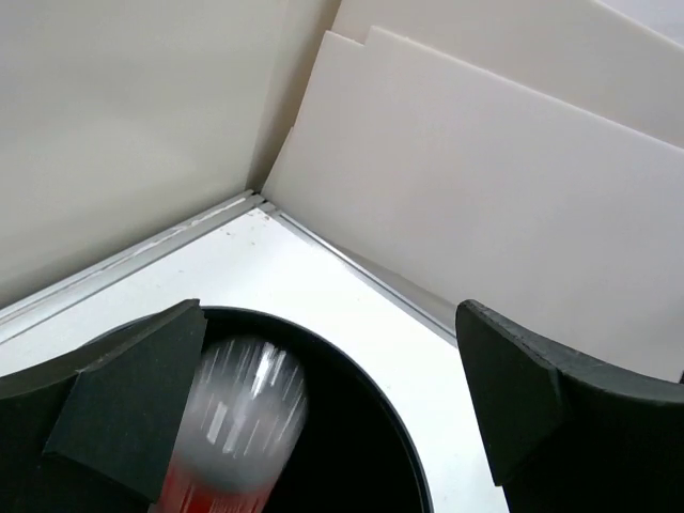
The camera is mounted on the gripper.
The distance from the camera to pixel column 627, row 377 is 7.8 centimeters.
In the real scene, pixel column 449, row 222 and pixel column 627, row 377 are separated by 71.0 centimeters, point to point.
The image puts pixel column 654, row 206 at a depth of 62.9 centimeters.
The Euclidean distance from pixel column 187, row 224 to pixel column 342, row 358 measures 52.0 centimeters.
